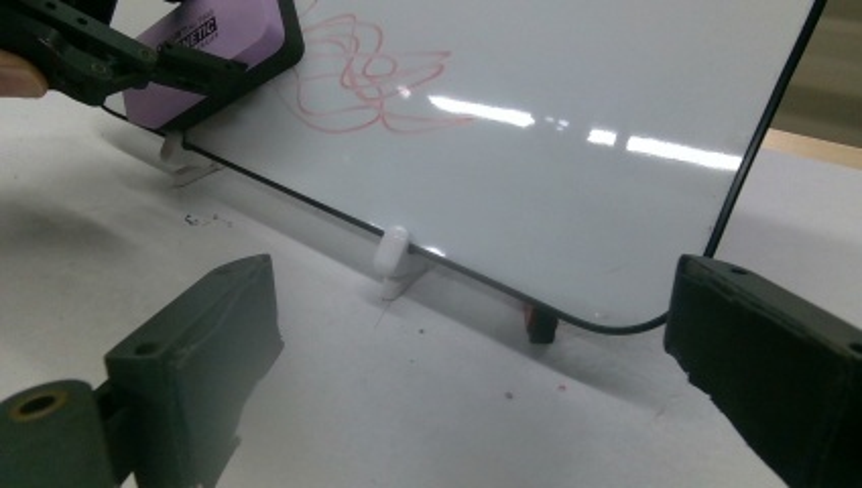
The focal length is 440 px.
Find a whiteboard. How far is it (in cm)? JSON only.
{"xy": [527, 129], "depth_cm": 18.0}
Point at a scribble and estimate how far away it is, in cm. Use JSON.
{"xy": [346, 90], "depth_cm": 22.0}
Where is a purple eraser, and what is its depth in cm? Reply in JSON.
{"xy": [228, 27], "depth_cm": 22.3}
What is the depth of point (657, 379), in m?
0.179
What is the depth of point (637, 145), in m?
0.163
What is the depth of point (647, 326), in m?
0.158
